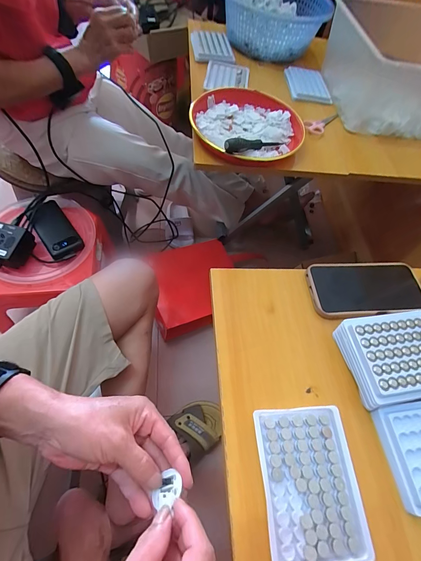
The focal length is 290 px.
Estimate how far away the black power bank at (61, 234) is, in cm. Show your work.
Endpoints: (38, 206), (72, 256)
Physical span ≈ 13.6 cm
Apparent span = √((72 - 38)² + (256 - 206)²) = 60 px
Depth = focal length · physical span / apparent span = 290 · 13.6 / 60 = 65.7 cm
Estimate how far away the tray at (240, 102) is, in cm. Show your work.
Endpoints: (191, 126), (304, 126)
Physical span ≈ 21.3 cm
Apparent span = 304 - 191 = 113 px
Depth = focal length · physical span / apparent span = 290 · 21.3 / 113 = 54.7 cm
